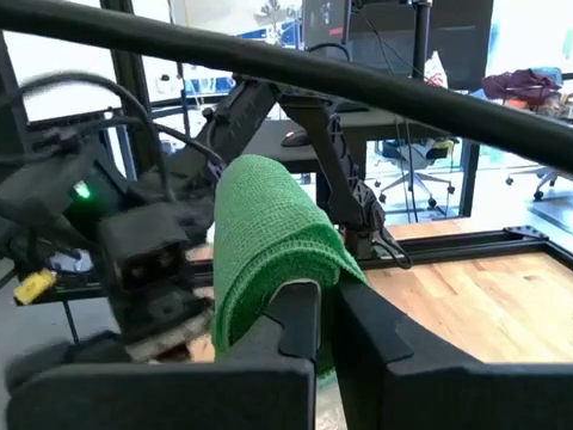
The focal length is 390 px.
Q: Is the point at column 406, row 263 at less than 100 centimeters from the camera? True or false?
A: true
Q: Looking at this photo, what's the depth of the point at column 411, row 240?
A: 80.4 centimeters
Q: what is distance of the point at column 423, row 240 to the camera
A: 79.9 centimeters
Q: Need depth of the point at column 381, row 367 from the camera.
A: 6.0 centimeters
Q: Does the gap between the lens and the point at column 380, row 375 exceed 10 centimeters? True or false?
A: false
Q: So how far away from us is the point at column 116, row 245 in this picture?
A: 22.9 centimeters
